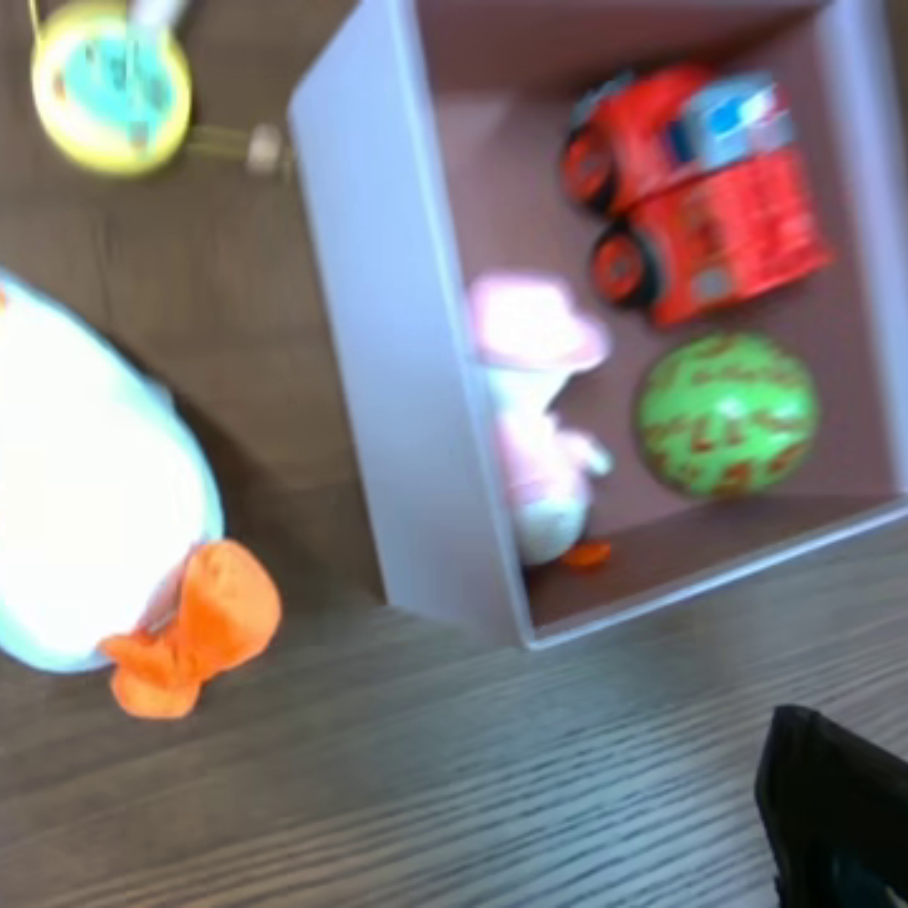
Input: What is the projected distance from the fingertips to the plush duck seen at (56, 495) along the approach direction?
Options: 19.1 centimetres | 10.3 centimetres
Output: 10.3 centimetres
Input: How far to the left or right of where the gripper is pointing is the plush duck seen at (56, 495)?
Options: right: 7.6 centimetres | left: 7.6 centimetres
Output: left: 7.6 centimetres
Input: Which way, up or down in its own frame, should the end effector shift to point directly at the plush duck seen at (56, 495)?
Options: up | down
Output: down
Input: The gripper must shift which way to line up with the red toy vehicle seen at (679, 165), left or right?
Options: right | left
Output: right
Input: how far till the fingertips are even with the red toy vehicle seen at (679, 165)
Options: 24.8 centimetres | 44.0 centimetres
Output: 24.8 centimetres
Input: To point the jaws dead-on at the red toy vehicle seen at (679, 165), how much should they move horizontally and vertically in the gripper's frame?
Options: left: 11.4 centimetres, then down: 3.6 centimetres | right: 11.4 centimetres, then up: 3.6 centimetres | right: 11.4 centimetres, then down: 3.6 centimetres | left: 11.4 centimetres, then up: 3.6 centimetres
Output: right: 11.4 centimetres, then up: 3.6 centimetres
